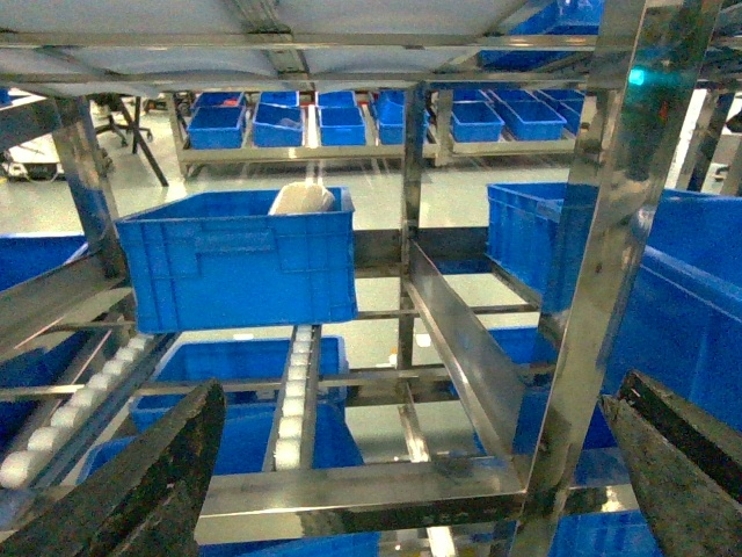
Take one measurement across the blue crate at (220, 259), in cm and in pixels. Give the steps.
True size ≈ 30.1 cm
Edge pixels: (129, 265), (352, 252)
Size in the image = √((352 − 129)² + (265 − 252)²) = 223 px
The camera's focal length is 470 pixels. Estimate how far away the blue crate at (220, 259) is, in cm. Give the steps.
Distance from the camera = focal length × true size / size in the image = 470 × 30.1 / 223 = 63.4 cm
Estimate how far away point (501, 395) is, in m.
0.489
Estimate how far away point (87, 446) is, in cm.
48.6
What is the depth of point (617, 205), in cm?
26.2
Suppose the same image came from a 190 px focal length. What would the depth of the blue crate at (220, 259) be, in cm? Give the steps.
Distance from the camera = focal length × true size / size in the image = 190 × 30.1 / 223 = 25.6 cm
